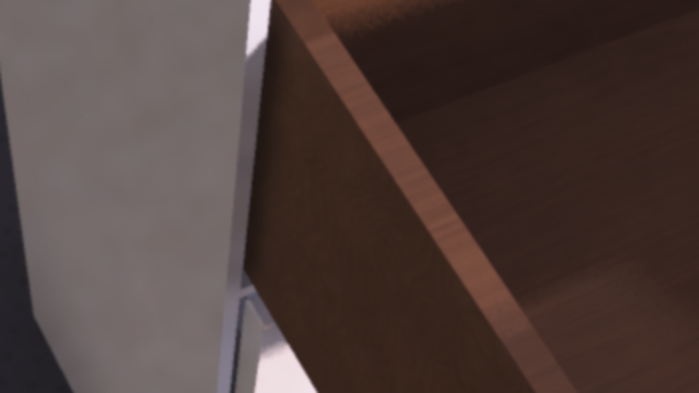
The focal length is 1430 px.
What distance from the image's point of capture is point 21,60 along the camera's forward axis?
57.8cm

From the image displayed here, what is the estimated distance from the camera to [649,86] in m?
0.505

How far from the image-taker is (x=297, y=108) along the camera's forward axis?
0.356 meters

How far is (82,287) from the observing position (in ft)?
2.104
